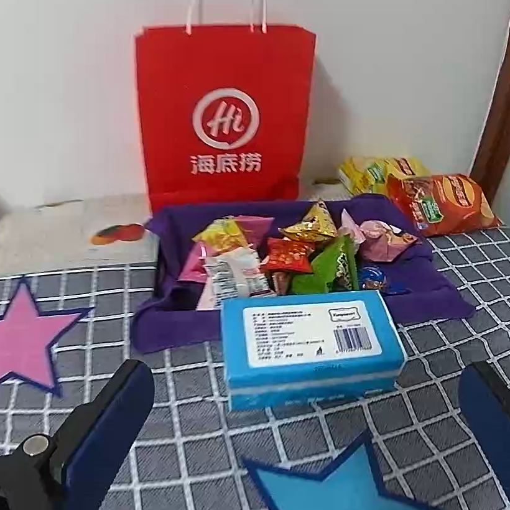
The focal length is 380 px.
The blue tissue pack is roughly 9.7 centimeters across.
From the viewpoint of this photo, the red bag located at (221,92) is 43.9 centimeters away.
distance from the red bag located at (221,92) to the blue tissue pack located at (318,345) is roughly 32.6 centimeters
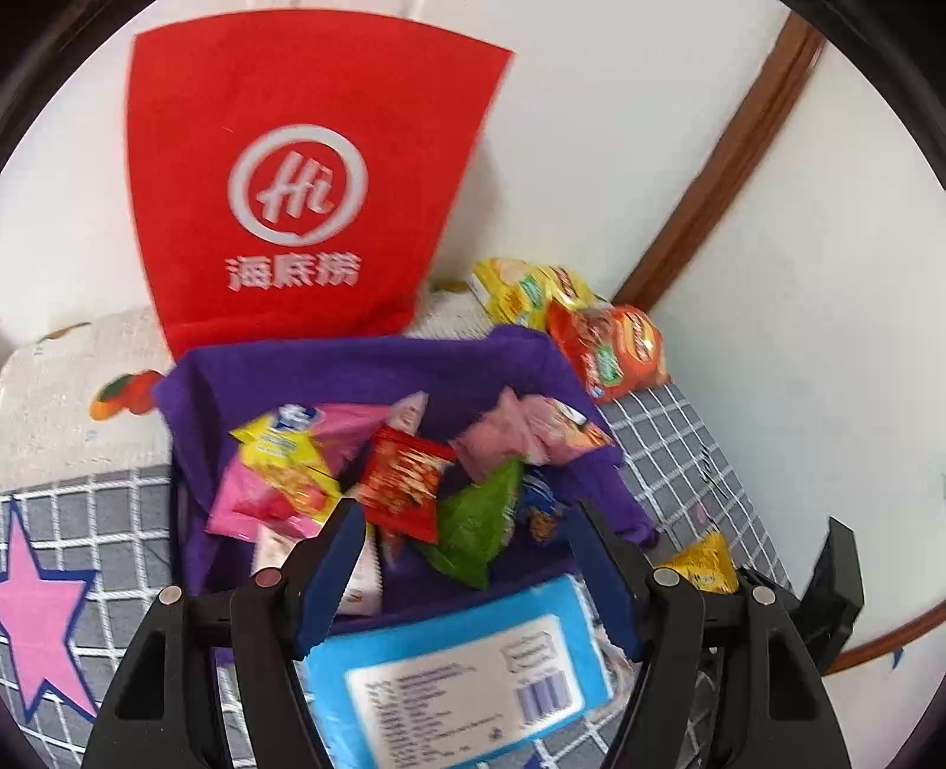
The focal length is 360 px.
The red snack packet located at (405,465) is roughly 4.3 centimeters across.
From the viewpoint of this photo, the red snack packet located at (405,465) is 21.2 centimeters away.
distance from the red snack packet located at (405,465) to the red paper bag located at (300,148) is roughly 20.1 centimeters
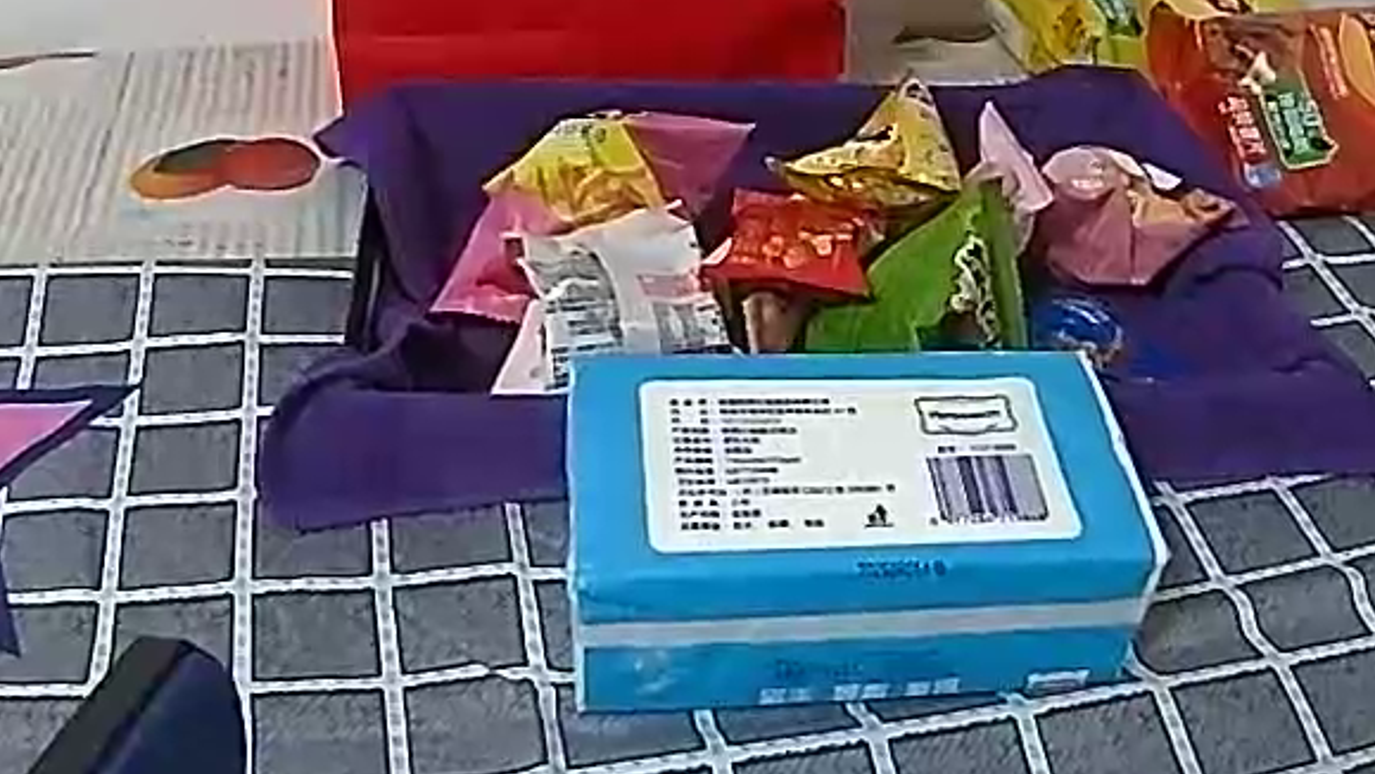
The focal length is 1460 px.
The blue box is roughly 9.8 centimeters across.
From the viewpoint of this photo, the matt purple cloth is 42.4 centimeters away.
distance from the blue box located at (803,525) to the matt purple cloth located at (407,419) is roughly 13.3 centimeters
